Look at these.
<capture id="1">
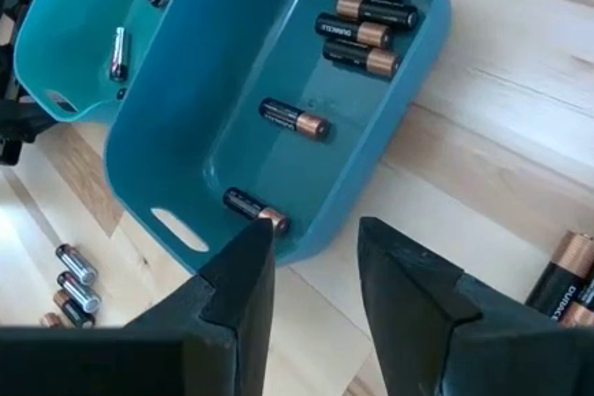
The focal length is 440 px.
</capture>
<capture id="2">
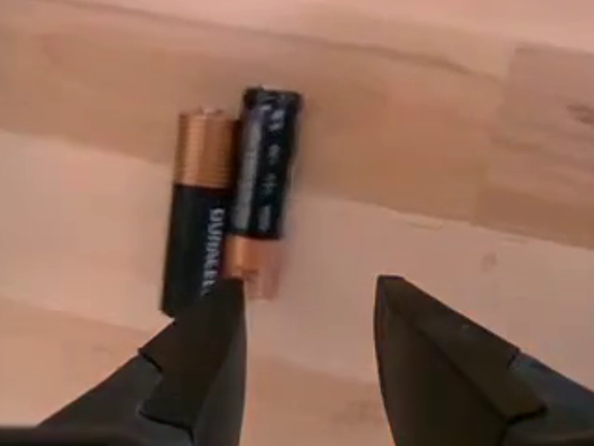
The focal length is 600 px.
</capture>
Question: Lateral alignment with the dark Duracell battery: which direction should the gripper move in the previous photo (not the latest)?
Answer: Right

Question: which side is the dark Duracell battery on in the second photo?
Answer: Left

